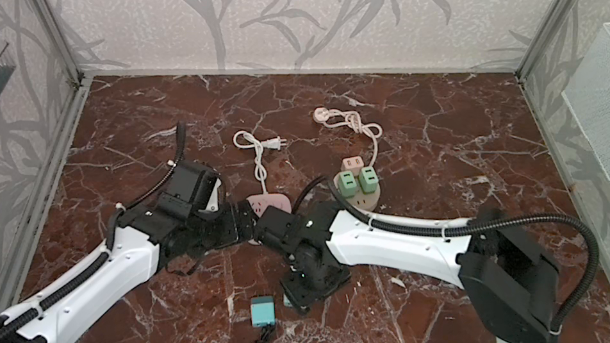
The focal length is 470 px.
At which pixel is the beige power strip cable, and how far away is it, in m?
(329, 117), 1.126 m
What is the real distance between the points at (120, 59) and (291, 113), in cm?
48.3
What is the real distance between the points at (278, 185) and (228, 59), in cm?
39.8
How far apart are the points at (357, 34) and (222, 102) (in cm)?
38.3
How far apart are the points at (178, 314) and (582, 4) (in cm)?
107.7
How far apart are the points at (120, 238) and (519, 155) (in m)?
0.91
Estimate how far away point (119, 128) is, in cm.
112.8
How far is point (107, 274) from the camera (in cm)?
51.9
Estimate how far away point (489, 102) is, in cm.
118.0
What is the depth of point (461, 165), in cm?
107.0
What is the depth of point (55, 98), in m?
1.21
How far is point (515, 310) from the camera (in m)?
0.47
